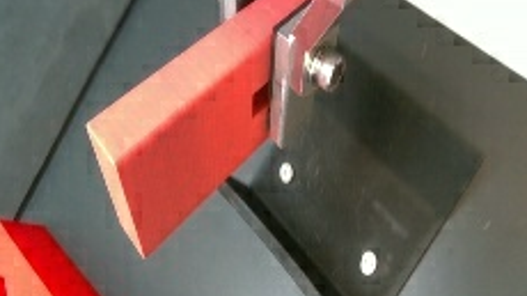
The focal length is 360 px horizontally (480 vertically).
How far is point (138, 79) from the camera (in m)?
0.362
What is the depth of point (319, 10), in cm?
11.9
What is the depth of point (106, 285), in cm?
34.1
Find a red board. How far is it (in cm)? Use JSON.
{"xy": [168, 145], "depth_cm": 11.1}
